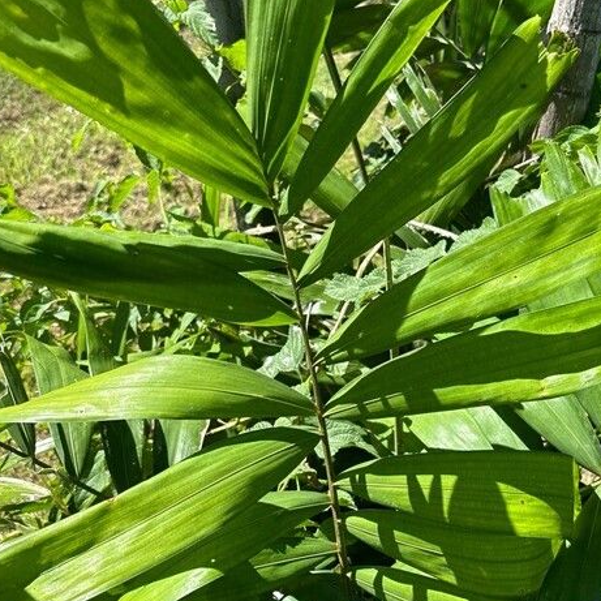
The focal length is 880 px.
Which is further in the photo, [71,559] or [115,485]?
[115,485]

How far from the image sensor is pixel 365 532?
825 millimetres

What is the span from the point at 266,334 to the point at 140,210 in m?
1.58

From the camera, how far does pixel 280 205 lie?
0.74m

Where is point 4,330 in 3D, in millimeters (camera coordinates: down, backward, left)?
(44, -1318, 437)

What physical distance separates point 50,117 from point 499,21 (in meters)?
2.59

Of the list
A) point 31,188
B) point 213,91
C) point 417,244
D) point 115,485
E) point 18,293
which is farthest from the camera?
point 31,188

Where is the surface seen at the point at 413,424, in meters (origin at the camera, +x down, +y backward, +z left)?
(0.13, -0.95, -0.12)

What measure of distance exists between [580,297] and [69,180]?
251 cm

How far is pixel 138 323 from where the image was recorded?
4.94ft

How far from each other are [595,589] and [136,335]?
2.97 feet

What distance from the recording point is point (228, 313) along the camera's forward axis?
73cm

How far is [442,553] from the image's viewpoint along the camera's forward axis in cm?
76

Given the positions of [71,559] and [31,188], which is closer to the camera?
[71,559]

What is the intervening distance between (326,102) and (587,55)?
451mm

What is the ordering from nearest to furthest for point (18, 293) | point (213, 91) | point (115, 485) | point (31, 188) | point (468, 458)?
point (213, 91) → point (468, 458) → point (115, 485) → point (18, 293) → point (31, 188)

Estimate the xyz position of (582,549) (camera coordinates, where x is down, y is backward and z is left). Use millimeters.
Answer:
(239, -836, -271)

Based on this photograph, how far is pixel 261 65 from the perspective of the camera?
0.65 meters

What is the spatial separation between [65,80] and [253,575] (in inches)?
18.9

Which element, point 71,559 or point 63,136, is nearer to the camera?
point 71,559

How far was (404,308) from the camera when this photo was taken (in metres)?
0.71

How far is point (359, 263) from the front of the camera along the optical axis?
149 centimetres

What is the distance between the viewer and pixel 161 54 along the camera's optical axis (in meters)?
0.61
